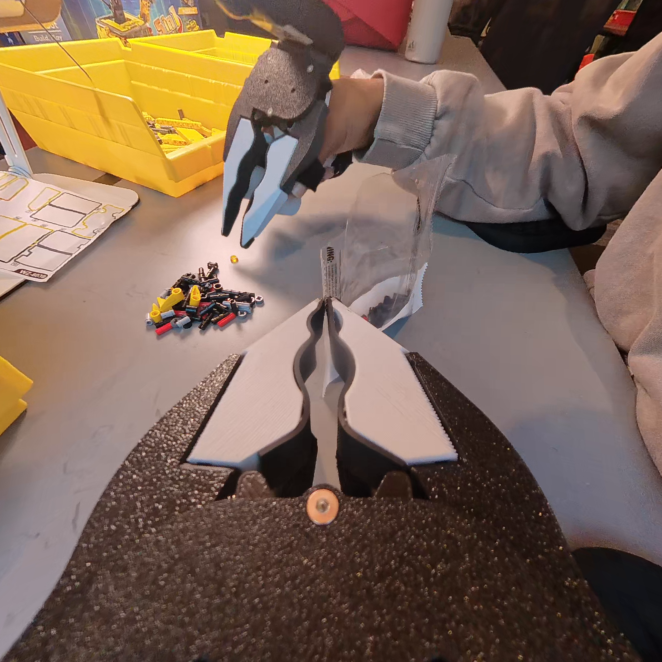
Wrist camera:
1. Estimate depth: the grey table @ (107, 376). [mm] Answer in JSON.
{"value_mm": 199}
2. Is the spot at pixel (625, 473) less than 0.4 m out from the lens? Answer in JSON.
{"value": true}
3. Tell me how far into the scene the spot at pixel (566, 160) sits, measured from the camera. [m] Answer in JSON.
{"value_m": 0.289}
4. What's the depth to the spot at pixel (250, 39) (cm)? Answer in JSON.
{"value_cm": 54.7}
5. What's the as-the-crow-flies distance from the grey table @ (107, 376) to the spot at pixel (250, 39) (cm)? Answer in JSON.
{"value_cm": 69.9}
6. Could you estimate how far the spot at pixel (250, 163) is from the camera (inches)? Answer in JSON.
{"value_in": 10.3}
